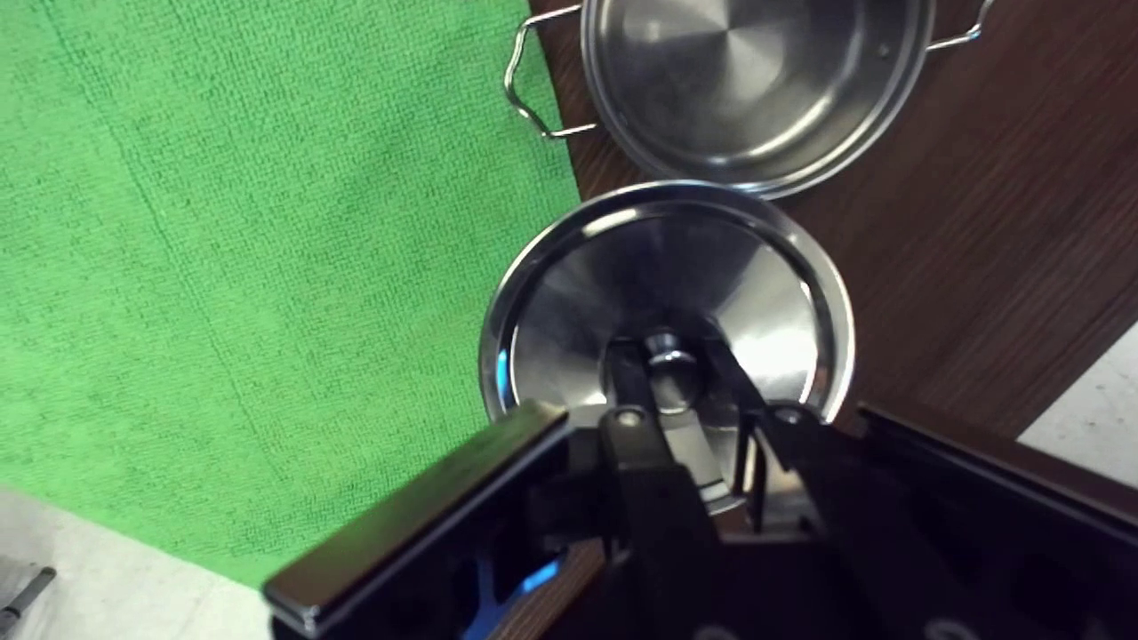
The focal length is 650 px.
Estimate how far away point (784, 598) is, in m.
0.082
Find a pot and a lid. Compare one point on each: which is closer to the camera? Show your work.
Pot: at (730, 79), depth ≈ 21.3 cm
Lid: at (605, 284), depth ≈ 17.3 cm
Comparison: 17.3 < 21.3
Answer: lid
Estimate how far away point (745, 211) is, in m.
0.166
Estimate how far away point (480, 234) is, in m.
0.235
